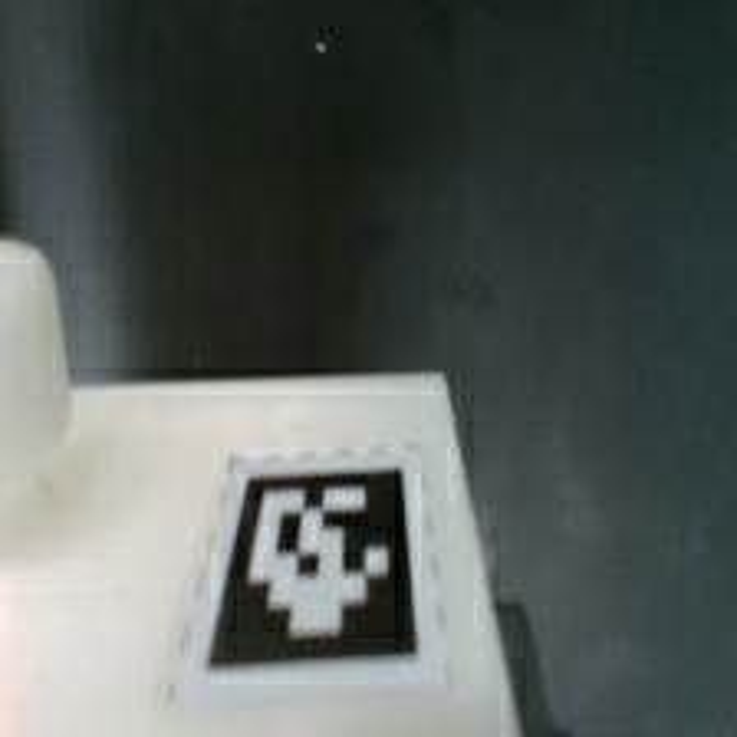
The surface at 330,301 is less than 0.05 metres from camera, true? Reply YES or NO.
NO
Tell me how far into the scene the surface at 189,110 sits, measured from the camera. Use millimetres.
roughly 121 millimetres
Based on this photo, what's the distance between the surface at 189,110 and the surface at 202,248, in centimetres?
roughly 1.8 centimetres
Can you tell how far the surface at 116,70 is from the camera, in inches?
roughly 4.7 inches
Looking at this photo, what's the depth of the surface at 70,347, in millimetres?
roughly 132 millimetres
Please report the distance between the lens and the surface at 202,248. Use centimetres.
roughly 12.7 centimetres
